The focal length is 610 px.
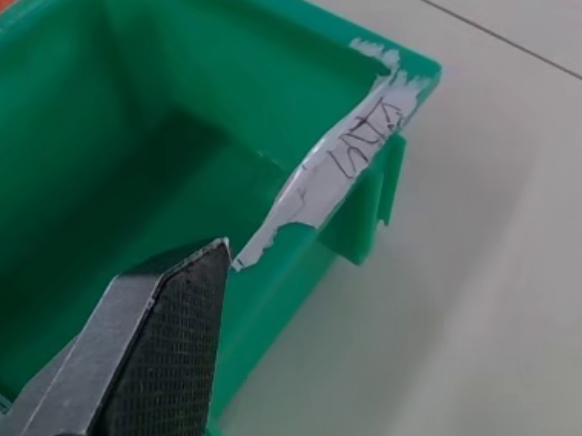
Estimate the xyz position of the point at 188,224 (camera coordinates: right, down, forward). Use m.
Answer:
(-0.037, 0.002, 0.223)

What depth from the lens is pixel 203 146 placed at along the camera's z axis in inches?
9.51

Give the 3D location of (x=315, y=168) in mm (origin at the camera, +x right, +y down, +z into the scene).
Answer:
(7, -13, 159)

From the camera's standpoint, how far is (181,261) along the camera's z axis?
85 millimetres

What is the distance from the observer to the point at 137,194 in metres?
0.231

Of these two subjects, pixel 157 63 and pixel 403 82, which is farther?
pixel 157 63

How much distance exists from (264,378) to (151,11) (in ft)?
0.431

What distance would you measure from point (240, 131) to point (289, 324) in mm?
77

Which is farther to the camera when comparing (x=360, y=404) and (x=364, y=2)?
(x=364, y=2)

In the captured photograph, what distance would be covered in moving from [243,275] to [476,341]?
100 millimetres

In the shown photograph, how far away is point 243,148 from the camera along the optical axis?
240 millimetres

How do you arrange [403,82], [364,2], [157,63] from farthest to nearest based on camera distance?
[364,2] > [157,63] > [403,82]

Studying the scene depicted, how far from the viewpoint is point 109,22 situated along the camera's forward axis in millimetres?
211

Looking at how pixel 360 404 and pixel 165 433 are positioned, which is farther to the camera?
pixel 360 404

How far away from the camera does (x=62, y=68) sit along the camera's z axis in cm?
20.4

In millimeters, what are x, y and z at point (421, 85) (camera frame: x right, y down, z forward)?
(39, -39, 177)

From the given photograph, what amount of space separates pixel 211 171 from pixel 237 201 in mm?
16

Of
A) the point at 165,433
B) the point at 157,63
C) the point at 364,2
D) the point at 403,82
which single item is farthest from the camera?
the point at 364,2

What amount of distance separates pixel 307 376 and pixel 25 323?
94 mm

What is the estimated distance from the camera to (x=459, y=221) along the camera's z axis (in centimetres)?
22.7

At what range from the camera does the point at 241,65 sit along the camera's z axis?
208mm

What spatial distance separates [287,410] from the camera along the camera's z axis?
19.1cm
